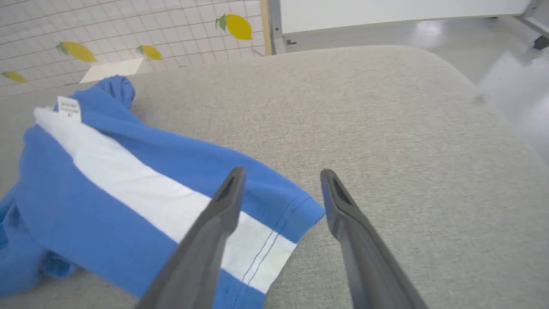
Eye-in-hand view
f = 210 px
Find the garment and give the pixel.
=> x=128, y=184
I want to know how far the spot at pixel x=77, y=157 is from the camera.
=> 0.156 meters.
